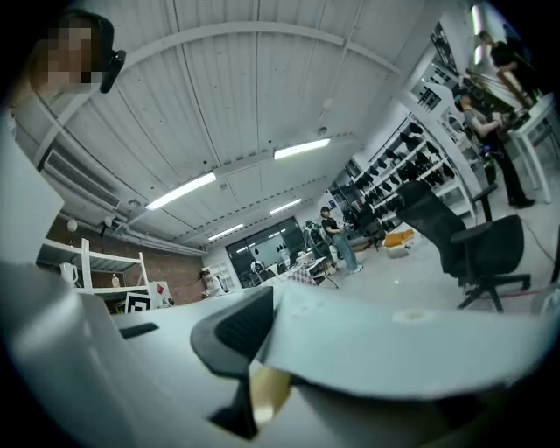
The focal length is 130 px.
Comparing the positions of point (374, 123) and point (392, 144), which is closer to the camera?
point (392, 144)

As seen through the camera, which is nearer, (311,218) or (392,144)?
(392,144)

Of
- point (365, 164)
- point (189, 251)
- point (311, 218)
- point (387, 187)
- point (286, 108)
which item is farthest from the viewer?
point (365, 164)

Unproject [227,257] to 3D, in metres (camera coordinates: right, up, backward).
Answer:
(-2.085, -1.419, -4.888)

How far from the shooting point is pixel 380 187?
7.987ft

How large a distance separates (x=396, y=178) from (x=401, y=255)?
4.665ft

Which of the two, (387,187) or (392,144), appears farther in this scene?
(387,187)

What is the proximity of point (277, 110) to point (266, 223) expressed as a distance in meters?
3.951

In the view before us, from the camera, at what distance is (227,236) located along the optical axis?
4942 mm

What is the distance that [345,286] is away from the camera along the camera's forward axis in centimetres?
212.3

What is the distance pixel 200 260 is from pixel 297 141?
5.454 meters

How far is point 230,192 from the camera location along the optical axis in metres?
3.013

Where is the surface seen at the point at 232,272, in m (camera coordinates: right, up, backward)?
(-1.833, -1.956, -4.718)

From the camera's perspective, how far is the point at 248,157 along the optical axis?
2.245m

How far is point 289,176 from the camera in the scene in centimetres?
354.3

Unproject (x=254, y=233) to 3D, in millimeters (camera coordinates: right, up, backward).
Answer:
(-998, -444, -5009)

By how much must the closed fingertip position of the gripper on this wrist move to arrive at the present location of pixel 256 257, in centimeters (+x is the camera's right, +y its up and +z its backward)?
(-87.1, -130.8, -473.2)

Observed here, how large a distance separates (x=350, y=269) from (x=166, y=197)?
3509 mm

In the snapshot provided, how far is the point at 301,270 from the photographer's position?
73.62 inches

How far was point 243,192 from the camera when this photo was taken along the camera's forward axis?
10.631 feet

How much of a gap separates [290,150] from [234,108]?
108.9cm

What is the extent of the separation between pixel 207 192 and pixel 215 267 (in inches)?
129.88

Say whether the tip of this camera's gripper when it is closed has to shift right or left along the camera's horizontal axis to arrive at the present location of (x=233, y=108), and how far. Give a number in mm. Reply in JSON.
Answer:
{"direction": "left", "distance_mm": 595}

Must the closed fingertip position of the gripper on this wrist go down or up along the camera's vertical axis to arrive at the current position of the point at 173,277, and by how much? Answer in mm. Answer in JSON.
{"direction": "down", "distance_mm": 1481}

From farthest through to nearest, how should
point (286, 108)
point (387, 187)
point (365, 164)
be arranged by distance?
1. point (365, 164)
2. point (387, 187)
3. point (286, 108)

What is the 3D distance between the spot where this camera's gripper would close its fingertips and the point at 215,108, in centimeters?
198.5

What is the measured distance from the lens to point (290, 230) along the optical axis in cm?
522.0
